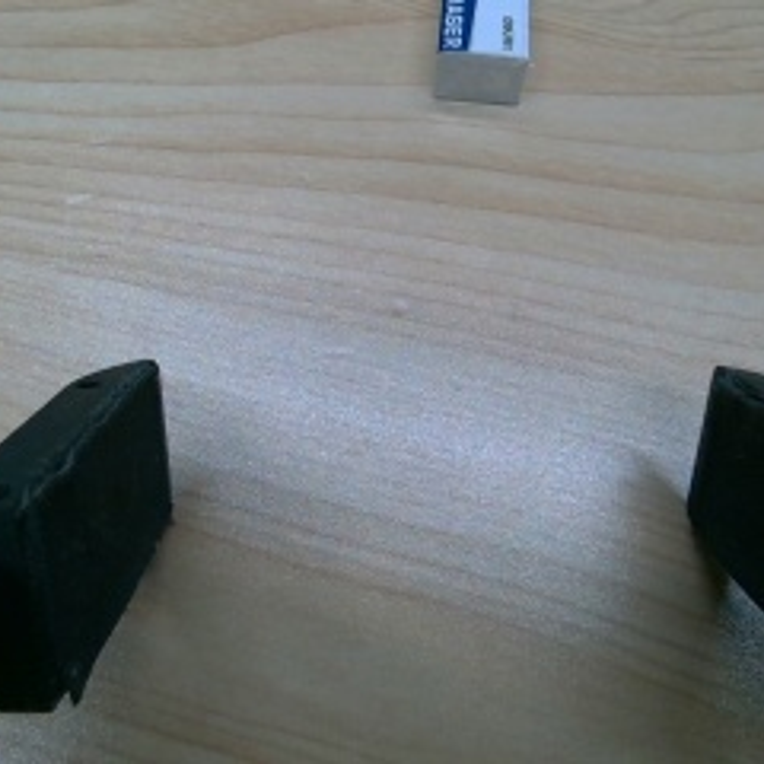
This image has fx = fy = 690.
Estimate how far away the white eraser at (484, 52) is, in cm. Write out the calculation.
Actual span ~ 1.6 cm
Edge pixels: (440, 52), (526, 52)
Apparent span = 526 - 440 = 86 px
Depth = focal length * actual span / apparent span = 690 * 1.6 / 86 = 12.8 cm
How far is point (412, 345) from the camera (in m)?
0.114
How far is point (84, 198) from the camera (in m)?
0.129
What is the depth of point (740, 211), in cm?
12.8
